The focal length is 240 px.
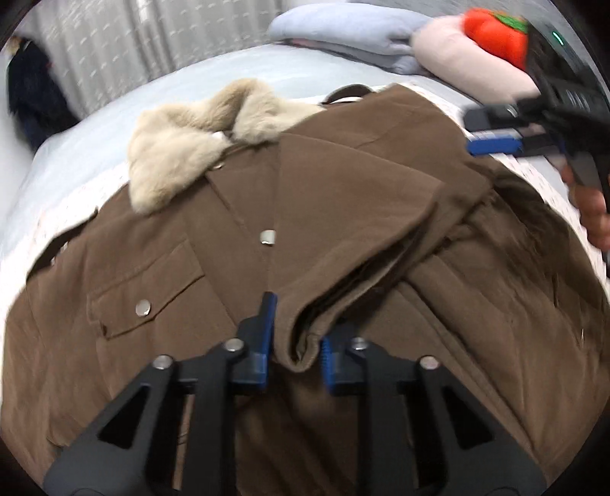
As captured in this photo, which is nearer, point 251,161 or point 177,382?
point 177,382

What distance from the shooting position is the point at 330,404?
107 mm

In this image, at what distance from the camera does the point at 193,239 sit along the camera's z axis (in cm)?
18.6

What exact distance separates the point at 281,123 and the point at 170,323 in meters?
0.237

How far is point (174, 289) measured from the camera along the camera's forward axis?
15.8 cm

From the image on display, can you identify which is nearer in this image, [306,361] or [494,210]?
[306,361]

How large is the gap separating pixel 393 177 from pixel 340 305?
108 millimetres

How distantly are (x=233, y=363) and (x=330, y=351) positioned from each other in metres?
0.035

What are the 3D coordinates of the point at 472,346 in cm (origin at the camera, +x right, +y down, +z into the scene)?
(11.9, 6.8, 11.7)

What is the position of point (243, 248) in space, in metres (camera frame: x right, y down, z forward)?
(-0.043, 0.001, 0.178)

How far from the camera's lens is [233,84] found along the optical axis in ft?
0.837

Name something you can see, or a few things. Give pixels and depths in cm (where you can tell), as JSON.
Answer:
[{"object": "orange plush", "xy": [495, 34]}, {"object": "large brown coat", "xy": [343, 213], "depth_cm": 15.6}, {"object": "pale blue bed", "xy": [95, 145]}, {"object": "pink pillow", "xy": [457, 57]}, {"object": "cream fur collar", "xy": [190, 152], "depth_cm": 21.2}]

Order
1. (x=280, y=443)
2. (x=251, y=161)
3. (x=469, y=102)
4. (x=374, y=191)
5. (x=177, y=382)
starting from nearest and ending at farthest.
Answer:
1. (x=177, y=382)
2. (x=280, y=443)
3. (x=374, y=191)
4. (x=251, y=161)
5. (x=469, y=102)

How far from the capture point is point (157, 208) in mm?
201

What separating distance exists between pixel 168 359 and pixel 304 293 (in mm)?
67

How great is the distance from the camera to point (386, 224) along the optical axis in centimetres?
13.7

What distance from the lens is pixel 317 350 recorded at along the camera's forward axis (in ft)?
0.311

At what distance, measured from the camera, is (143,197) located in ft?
0.646
